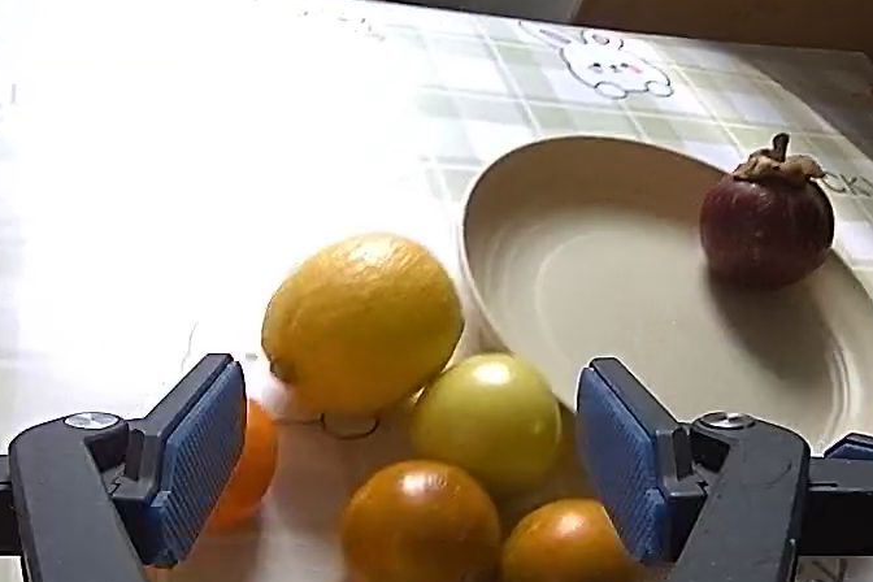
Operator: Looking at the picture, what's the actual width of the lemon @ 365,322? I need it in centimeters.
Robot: Approx. 6.0 cm.
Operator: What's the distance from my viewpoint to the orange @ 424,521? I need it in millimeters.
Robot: Approx. 240 mm.
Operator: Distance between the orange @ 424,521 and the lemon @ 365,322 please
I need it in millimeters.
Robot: Approx. 64 mm.
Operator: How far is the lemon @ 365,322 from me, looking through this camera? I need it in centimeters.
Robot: Approx. 28.1 cm.
